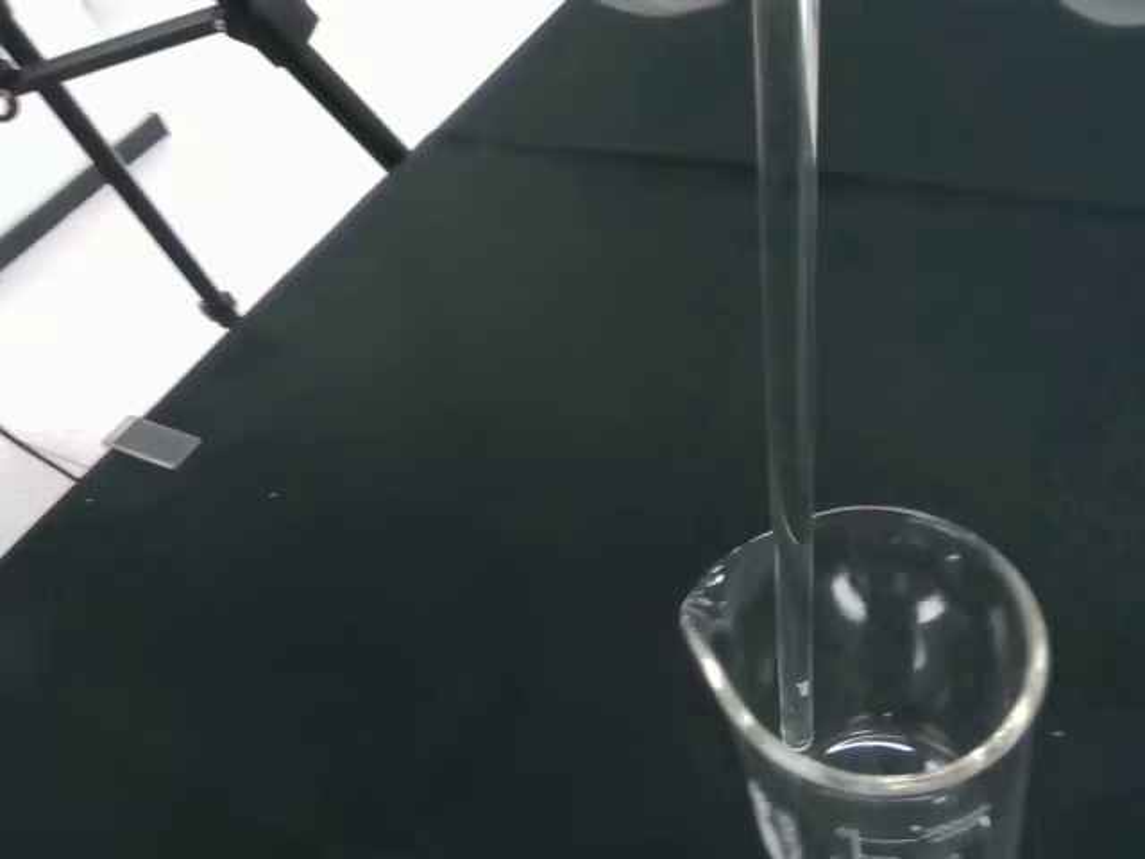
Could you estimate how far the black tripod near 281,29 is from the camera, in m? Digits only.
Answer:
0.57
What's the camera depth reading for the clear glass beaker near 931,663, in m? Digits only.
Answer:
0.26
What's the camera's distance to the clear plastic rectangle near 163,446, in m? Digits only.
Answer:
0.47
